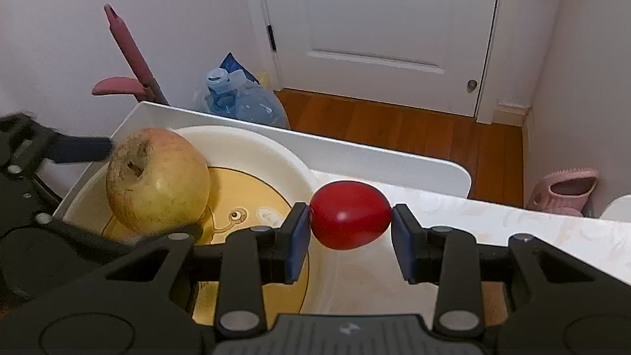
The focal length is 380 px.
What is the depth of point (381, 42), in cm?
121.7
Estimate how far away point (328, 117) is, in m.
1.389
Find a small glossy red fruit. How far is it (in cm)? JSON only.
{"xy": [349, 214], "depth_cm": 12.9}
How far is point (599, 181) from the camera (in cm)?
55.9
